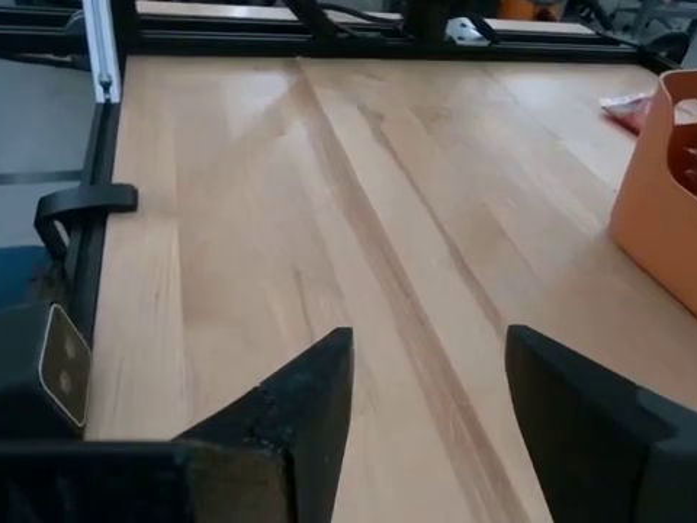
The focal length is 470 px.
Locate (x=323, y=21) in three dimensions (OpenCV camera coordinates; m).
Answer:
(-0.028, -0.274, 0.542)

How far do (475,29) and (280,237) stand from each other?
47.3cm

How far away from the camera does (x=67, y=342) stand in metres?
0.210

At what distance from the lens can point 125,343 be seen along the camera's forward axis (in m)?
0.252

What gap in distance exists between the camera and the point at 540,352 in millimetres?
86

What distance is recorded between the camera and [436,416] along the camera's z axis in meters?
0.235

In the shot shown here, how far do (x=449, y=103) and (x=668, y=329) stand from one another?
323 millimetres

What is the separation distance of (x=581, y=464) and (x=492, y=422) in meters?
0.176

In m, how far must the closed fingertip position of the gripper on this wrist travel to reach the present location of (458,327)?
0.179

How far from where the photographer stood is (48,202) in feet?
1.060

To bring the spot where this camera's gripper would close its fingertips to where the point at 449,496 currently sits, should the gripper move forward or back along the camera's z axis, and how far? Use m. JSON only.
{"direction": "forward", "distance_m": 0.099}

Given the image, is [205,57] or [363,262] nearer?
[363,262]

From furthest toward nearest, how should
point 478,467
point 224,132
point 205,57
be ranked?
point 205,57
point 224,132
point 478,467

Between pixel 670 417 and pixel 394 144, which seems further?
pixel 394 144

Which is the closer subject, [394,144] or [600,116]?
[394,144]

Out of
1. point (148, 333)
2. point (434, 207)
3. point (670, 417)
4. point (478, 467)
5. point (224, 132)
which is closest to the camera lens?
point (670, 417)

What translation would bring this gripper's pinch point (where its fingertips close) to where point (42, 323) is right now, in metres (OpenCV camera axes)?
(-0.141, 0.006, 0.090)

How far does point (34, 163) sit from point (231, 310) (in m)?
1.785

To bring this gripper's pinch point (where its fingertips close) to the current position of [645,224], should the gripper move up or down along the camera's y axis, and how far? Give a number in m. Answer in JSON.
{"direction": "up", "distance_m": 0.044}

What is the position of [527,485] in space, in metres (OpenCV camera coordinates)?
(0.083, 0.104, 0.212)

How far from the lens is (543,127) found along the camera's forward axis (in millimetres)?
496

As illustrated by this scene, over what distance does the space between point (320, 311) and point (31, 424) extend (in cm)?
14.3

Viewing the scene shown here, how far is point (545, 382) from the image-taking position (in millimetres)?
82

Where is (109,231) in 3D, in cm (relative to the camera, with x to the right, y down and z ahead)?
(-15.2, -1.9, 31.3)

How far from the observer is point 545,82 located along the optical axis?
59.3 centimetres

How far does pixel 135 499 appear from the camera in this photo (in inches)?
1.49

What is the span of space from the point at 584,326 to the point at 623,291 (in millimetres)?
54
